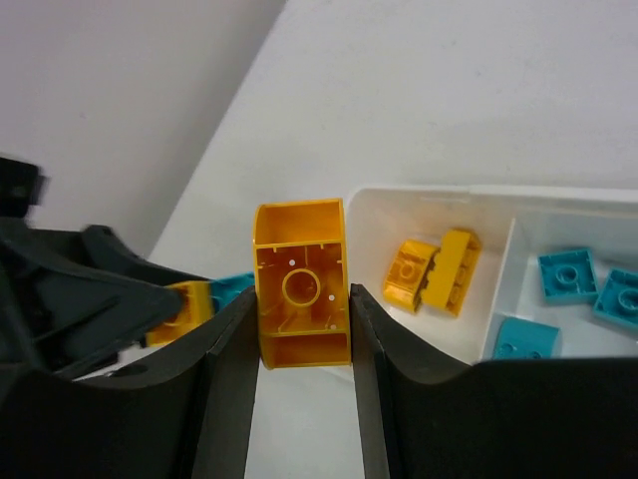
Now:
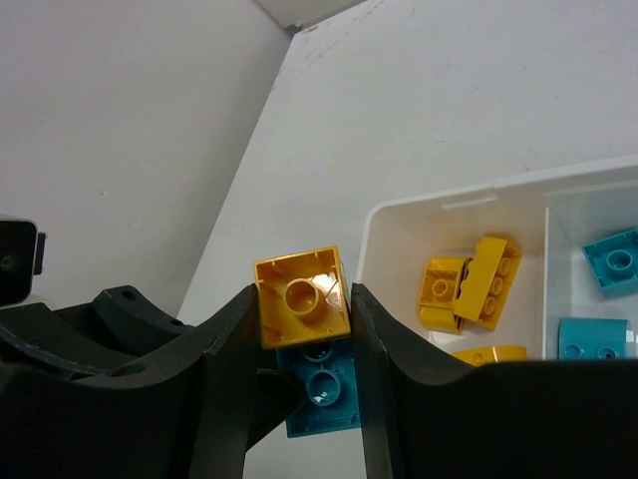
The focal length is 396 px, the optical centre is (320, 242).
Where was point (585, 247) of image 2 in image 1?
[541, 257]
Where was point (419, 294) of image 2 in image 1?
[387, 273]
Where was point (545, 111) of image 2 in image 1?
[536, 113]
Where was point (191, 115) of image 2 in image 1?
[185, 44]
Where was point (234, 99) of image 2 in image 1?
[232, 32]
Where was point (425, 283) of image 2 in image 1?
[394, 264]
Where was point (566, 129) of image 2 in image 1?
[551, 136]
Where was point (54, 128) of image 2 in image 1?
[34, 38]
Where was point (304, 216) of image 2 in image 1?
[289, 173]
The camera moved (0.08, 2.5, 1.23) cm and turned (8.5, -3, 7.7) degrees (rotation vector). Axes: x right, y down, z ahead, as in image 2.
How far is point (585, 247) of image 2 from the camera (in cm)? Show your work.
Match in image 1: (541, 257)
Lens distortion: small
With the camera's turn undone = (541, 257) rotated by (-8.5, 3, -7.7) degrees = (576, 285)
Parallax in y = 285 - 247 = 38 px
Pixels from centre = 285 - 242 = 43 px
Depth = (focal length * move down - pixels from centre * move ahead) / parallax = (396 * 2.5 - 43 * 1.23) / 38 = (990 - 52.89) / 38 = 937.11 / 38 = 24.7 cm
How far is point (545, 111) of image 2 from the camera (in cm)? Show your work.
Match in image 1: (536, 113)
Lens distortion: small
With the camera's turn undone = (536, 113) rotated by (-8.5, 3, -7.7) degrees = (539, 144)
Parallax in y = 144 - 111 = 33 px
Pixels from centre = 144 - 242 = -98 px
Depth = (focal length * move down - pixels from centre * move ahead) / parallax = (396 * 2.5 - (-98) * 1.23) / 33 = (990 - (-120.54)) / 33 = 1110.54 / 33 = 33.7 cm
